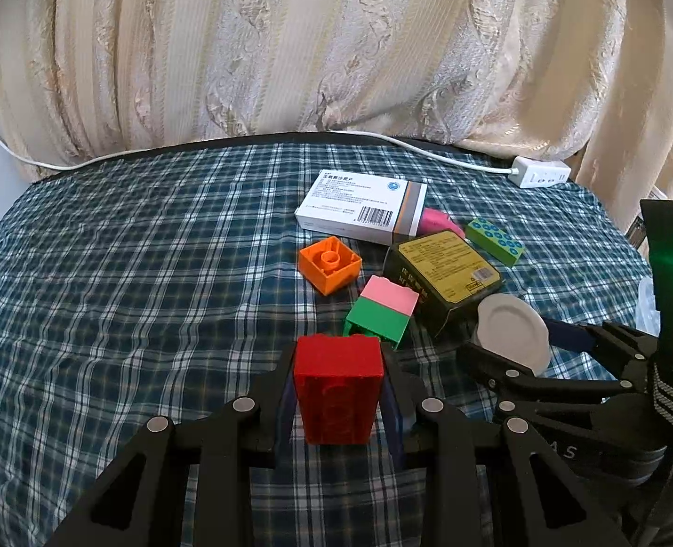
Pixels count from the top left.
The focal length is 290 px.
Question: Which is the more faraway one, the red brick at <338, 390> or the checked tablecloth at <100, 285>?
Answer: the checked tablecloth

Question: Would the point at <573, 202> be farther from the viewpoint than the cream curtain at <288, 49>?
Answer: yes

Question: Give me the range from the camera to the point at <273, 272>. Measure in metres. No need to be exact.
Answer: 0.21 metres

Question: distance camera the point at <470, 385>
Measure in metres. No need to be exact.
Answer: 0.16 metres

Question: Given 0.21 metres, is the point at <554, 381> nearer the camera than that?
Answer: yes

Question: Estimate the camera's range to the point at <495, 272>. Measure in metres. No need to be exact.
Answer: 0.19 metres

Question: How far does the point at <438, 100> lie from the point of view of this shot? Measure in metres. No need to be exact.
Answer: 0.34 metres

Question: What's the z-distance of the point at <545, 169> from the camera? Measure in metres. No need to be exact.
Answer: 0.37 metres

